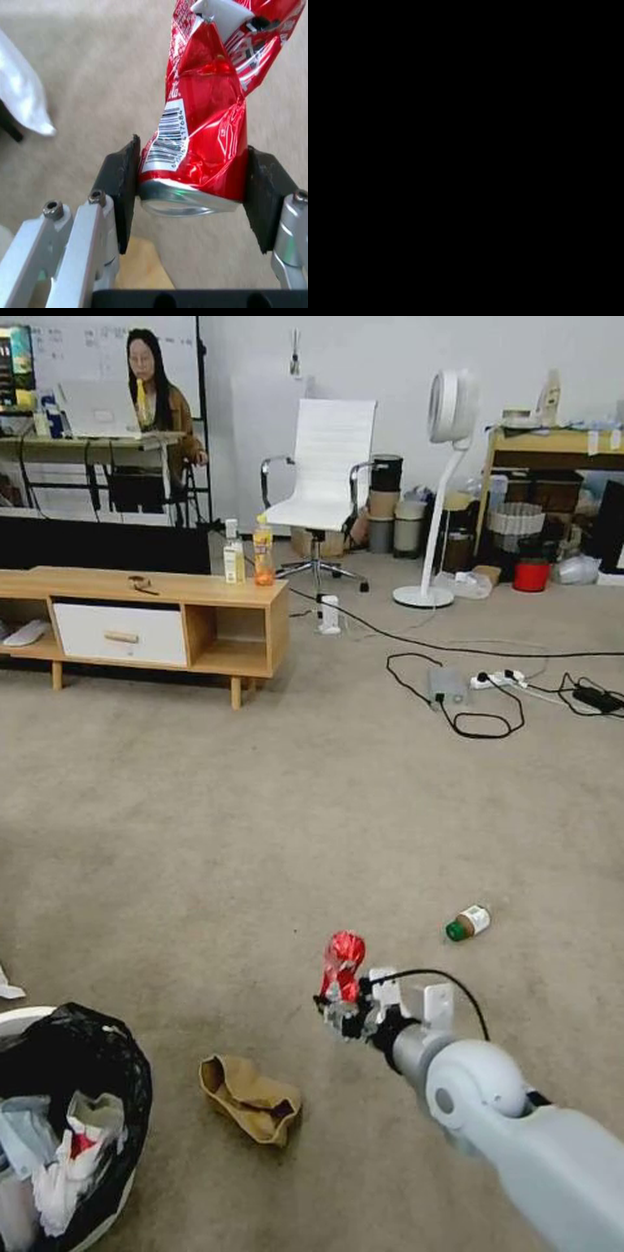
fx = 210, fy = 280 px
(1) Give the depth of the spot at pixel (307, 137) relative to the camera.
1: 138 millimetres
2: 380 millimetres
3: 229 millimetres
4: 631 millimetres
Solution: 2
(2) How far away from the viewer does the spot at pixel (156, 196) sit?
1: 50 millimetres
2: 103 millimetres
Solution: 2
(3) The crushed red can at (202, 128) is how far from the camera?
1: 70 millimetres
2: 102 millimetres
3: 48 millimetres
4: 33 millimetres
Solution: 2
(4) How much deeper does the spot at pixel (147, 218) sit in the image than the spot at pixel (225, 232)?
1: 63 millimetres
2: 14 millimetres
3: 29 millimetres
4: 6 millimetres
Solution: 1
(5) The spot at pixel (129, 87) further away than the spot at pixel (288, 215)?
1: No
2: Yes
Solution: 2
(6) Estimate the distance between the camera and the spot at pixel (186, 183).
1: 249 millimetres
2: 61 millimetres
3: 155 millimetres
4: 97 millimetres
Solution: 4
